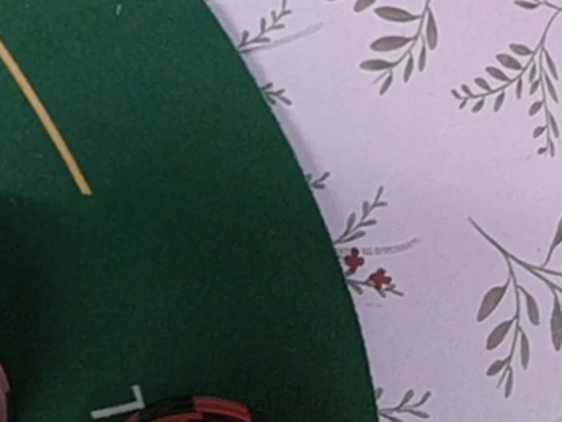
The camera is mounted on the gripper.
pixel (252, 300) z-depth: 9.6 cm.
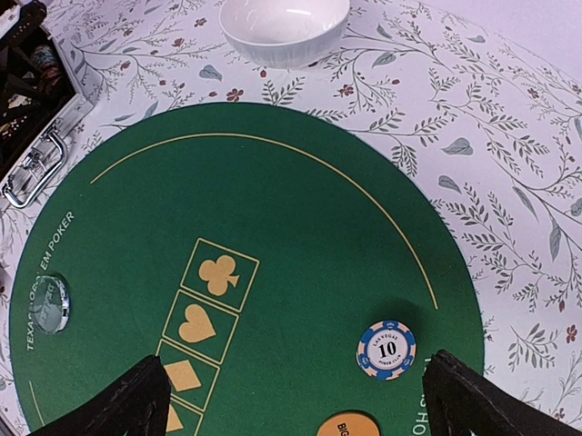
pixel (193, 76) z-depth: 29.5 cm.
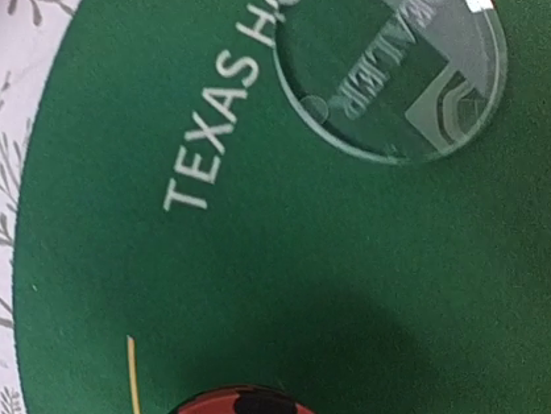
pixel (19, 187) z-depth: 11.0 cm.
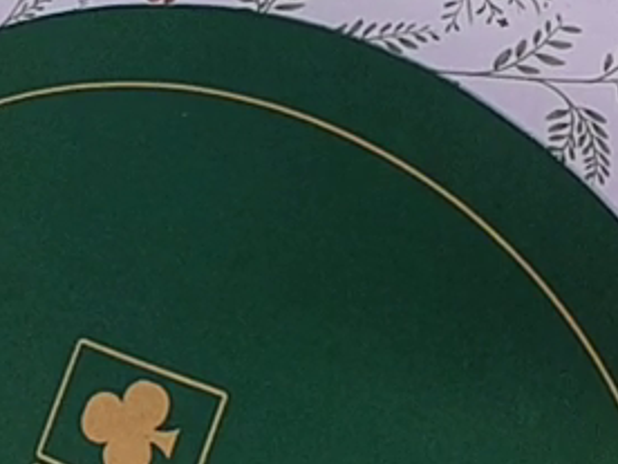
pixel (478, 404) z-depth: 22.7 cm.
